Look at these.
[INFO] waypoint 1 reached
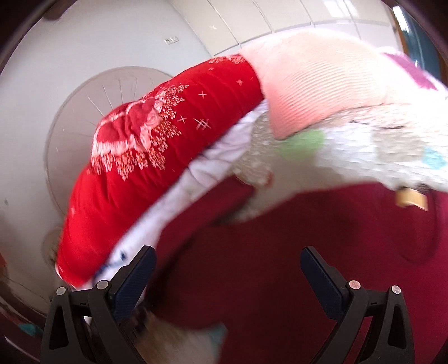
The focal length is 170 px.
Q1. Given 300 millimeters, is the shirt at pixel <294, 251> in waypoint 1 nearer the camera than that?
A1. Yep

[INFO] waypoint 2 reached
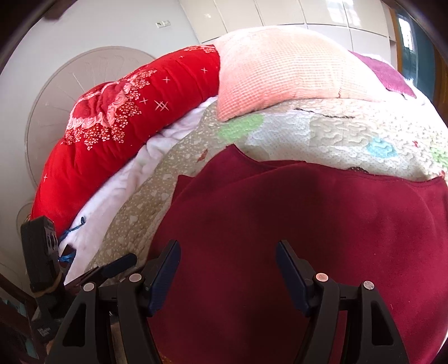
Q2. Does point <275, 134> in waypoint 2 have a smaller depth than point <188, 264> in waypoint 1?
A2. Nope

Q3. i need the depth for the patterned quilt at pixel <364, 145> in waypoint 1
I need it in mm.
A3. 196

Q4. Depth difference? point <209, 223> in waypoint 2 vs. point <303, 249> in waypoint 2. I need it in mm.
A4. 39

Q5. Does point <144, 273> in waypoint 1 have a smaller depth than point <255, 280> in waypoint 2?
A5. Yep

